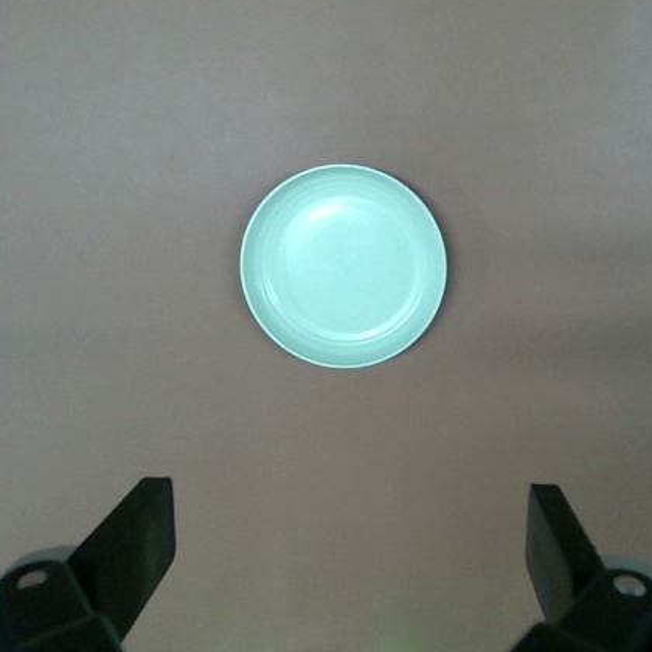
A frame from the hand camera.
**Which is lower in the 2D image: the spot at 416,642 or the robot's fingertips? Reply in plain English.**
In the 2D image, the spot at 416,642 appears lower than the robot's fingertips.

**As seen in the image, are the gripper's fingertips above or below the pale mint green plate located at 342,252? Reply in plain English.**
The gripper's fingertips appear below the pale mint green plate located at 342,252 in the image.

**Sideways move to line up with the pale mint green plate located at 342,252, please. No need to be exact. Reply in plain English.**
The sideways correction needed to align the end effector with the pale mint green plate located at 342,252 is 0.04 m left.

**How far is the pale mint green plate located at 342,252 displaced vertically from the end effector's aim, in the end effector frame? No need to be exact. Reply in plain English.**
In the gripper frame, the vertical correction needed to align with the pale mint green plate located at 342,252 is 0.06 m up.

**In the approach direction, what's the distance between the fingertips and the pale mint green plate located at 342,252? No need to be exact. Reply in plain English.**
Along the gripper's pointing direction, the pale mint green plate located at 342,252 lies ahead of the fingertips by 0.44 m.

